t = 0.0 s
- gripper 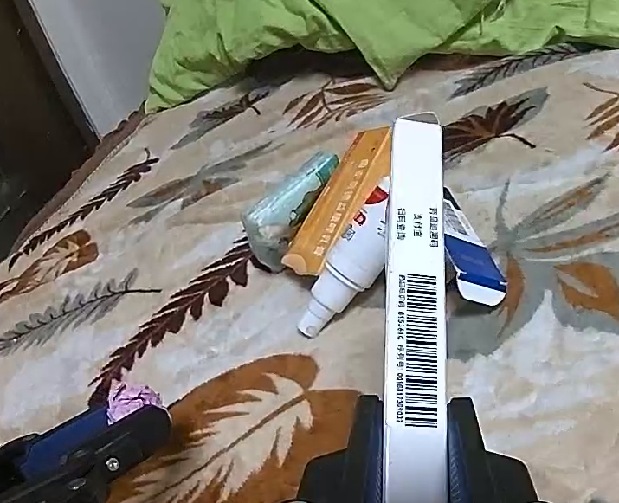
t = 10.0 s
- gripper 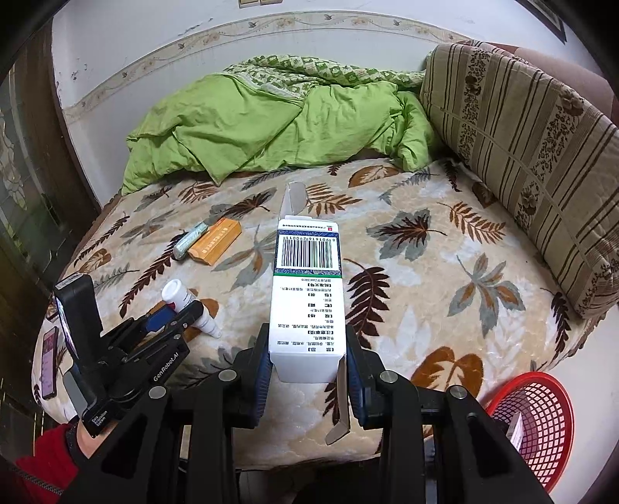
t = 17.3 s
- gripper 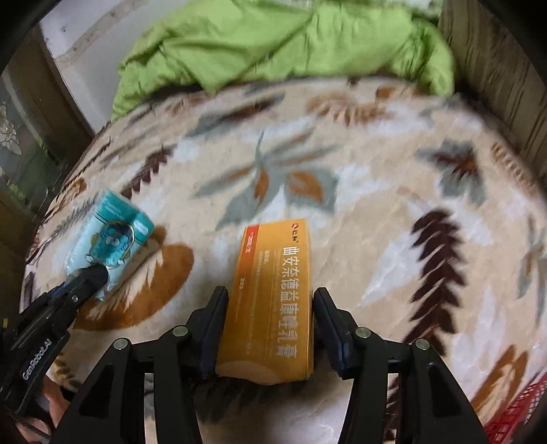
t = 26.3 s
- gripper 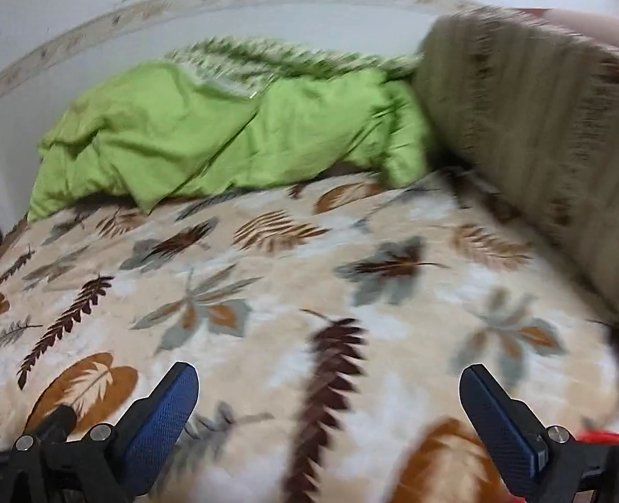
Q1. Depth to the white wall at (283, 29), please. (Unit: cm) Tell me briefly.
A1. About 80.3 cm.

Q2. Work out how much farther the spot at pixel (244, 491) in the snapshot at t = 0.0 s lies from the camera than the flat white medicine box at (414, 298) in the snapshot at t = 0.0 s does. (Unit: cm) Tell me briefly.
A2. Around 10.3 cm deeper.

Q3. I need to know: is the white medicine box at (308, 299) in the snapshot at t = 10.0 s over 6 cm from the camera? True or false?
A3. true

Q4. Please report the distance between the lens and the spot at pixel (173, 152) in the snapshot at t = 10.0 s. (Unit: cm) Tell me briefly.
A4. 56.2 cm.

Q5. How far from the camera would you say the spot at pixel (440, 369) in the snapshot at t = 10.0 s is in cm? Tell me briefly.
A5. It's roughly 22.7 cm from the lens.

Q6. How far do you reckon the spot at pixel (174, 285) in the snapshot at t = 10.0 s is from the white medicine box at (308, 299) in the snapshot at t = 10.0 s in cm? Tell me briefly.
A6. Just about 17.7 cm.

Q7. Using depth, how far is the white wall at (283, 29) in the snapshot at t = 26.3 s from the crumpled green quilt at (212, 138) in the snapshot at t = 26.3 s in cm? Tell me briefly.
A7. About 48.7 cm apart.

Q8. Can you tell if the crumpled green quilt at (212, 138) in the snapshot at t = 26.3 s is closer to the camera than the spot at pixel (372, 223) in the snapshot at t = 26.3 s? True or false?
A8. false

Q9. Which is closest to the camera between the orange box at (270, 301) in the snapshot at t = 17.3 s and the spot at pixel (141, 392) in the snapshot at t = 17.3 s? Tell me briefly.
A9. Closer: the spot at pixel (141, 392) in the snapshot at t = 17.3 s

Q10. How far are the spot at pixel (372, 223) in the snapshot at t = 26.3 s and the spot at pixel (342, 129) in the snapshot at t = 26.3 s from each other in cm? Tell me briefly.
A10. Close to 26.1 cm.

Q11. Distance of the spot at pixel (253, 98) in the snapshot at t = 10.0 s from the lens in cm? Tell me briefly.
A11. The spot at pixel (253, 98) in the snapshot at t = 10.0 s sits about 56.3 cm away.

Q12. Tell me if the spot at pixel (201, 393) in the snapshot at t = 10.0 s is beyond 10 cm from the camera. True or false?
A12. false

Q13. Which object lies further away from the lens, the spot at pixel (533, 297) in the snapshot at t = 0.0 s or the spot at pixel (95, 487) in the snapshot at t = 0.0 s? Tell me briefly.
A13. It would be the spot at pixel (533, 297) in the snapshot at t = 0.0 s.

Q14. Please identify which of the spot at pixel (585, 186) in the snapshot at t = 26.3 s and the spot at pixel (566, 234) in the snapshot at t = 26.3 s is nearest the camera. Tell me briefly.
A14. Going with the spot at pixel (585, 186) in the snapshot at t = 26.3 s.

